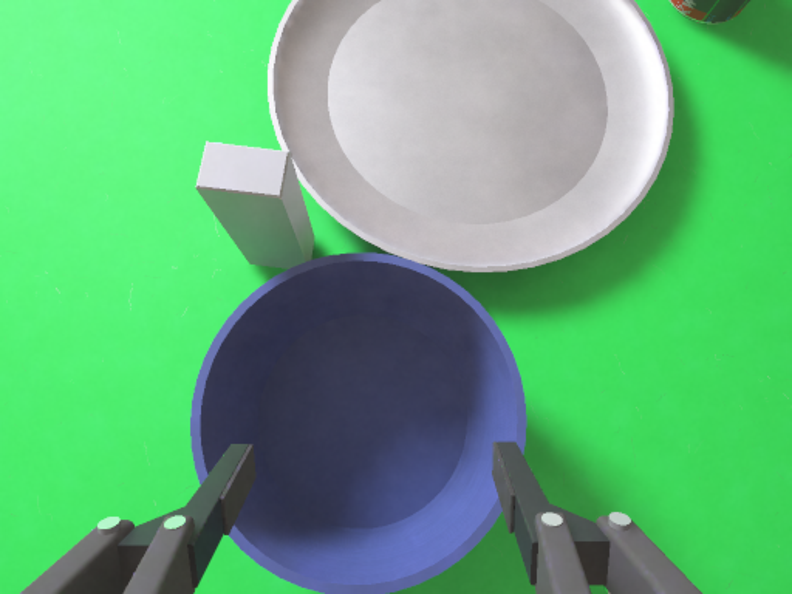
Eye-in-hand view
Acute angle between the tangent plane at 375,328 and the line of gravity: 90°
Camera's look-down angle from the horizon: 75°
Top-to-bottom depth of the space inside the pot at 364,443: 5.8 centimetres
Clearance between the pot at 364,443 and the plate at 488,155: 2.0 centimetres
